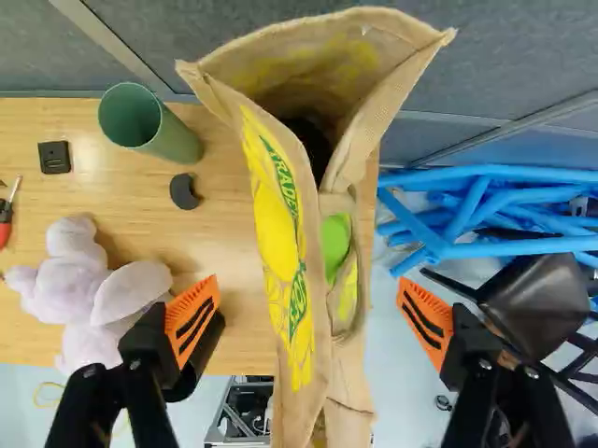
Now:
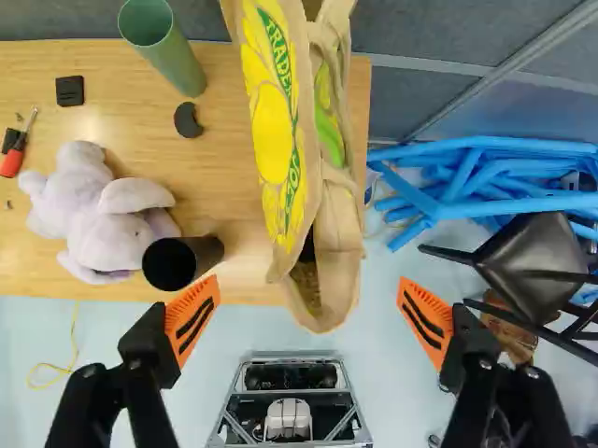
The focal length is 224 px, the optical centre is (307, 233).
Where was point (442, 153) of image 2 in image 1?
[450, 180]
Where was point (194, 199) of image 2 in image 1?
[193, 271]
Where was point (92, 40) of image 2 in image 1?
[74, 99]
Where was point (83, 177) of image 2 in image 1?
[75, 269]
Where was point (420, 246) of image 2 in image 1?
[422, 271]
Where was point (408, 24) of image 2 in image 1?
[425, 89]
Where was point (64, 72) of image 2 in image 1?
[47, 135]
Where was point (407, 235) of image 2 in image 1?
[411, 261]
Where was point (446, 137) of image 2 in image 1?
[454, 164]
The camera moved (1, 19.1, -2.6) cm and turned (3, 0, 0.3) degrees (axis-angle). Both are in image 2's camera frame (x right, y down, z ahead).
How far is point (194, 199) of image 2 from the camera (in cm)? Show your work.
Match in image 1: (193, 271)
Lens distortion: small
Without the rotation = (193, 271) rotated by (-3, 0, -0.3) degrees = (192, 284)
Disparity in y = 284 - 199 = 85 px
Pixels from centre = 284 - 233 = 51 px
Depth = (focal length * move down - pixels from centre * move ahead) / disparity = (224 * 19.1 - 51 * (-2.6)) / 85 = (4278.4 - (-132.6)) / 85 = 4411 / 85 = 51.9 cm
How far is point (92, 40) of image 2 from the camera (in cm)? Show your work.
Match in image 1: (74, 99)
Lens distortion: too large to triangulate
Depth: about 48.6 cm
